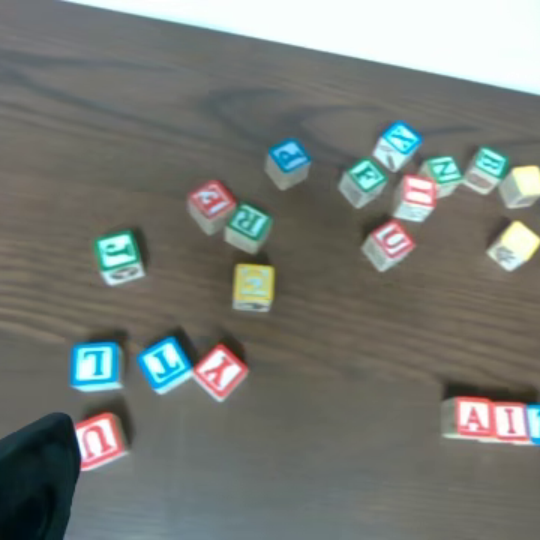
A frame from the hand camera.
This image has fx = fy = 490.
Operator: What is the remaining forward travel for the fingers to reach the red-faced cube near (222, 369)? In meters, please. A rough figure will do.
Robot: 0.22 m
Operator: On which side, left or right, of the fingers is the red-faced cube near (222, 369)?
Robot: left
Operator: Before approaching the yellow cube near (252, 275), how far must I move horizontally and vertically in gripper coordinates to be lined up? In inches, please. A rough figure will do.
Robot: left by 2 in / down by 4 in
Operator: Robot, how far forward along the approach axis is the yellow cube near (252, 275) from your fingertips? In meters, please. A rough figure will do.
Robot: 0.28 m
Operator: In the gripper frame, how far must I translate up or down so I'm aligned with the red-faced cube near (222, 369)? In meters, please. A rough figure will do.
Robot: down by 0.16 m
